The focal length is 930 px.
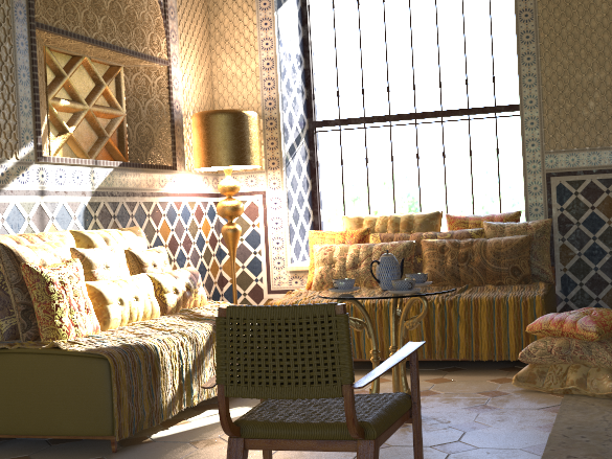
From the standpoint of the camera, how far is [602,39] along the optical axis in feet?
31.9

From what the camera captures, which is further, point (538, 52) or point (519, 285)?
point (538, 52)

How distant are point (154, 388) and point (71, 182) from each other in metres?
2.40

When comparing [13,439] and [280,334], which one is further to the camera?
[13,439]

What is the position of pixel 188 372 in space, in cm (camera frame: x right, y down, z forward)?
(-93, 114, 747)

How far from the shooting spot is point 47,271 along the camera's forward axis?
22.8 feet

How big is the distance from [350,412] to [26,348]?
348 cm

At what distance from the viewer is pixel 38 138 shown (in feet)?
26.2

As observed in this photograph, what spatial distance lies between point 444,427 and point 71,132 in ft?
14.9

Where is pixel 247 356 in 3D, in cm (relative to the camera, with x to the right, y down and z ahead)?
(-26, 57, 419)

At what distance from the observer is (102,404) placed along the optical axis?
6.55m

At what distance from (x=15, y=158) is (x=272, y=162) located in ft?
12.7

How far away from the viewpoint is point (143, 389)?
683 cm

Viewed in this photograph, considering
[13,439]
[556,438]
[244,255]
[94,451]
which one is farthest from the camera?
[244,255]

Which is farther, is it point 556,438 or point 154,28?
point 154,28

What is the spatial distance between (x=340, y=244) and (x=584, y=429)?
4351 mm

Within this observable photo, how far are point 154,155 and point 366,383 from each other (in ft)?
21.4

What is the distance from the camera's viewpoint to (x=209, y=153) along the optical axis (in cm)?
1006

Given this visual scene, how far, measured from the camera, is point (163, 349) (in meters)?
7.14

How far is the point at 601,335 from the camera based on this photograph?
24.4ft

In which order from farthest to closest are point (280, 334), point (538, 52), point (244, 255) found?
point (244, 255)
point (538, 52)
point (280, 334)

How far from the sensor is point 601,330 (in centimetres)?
745

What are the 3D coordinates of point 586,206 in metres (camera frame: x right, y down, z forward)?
(3.02, -0.25, 9.82)
